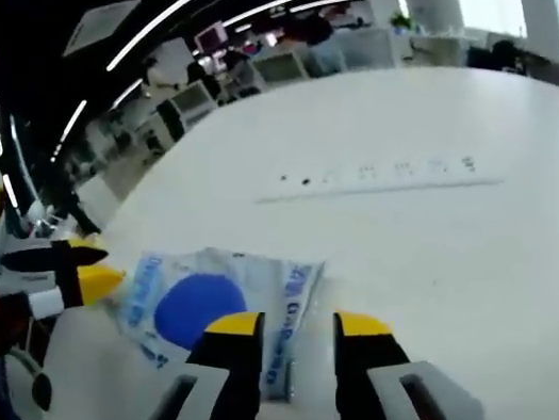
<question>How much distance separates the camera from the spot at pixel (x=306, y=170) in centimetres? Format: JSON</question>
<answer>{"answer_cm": 28.6}</answer>
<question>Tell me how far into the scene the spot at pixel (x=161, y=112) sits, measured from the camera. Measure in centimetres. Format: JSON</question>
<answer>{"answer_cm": 263.1}</answer>
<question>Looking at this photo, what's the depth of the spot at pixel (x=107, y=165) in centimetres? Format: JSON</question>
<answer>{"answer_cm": 396.1}</answer>
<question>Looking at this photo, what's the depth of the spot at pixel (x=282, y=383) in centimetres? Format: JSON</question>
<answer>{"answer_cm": 9.8}</answer>
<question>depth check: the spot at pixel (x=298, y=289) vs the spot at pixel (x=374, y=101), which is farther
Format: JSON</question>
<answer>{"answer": "spot at pixel (x=374, y=101)"}</answer>
